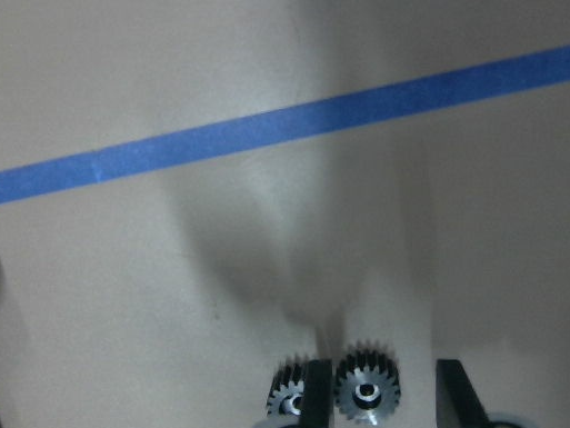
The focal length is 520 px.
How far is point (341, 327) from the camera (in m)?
0.17
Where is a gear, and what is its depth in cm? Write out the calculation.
Position in the image: (367, 390)
Opposite edges: (367, 350), (367, 422)
Size in the image = 422 - 350 = 72 px
Real size ≈ 2.3 cm
Distance from the camera = focal length · real size / size in the image = 520 · 2.3 / 72 = 16.6 cm
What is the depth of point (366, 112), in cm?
15.5
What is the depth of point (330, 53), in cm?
15.2
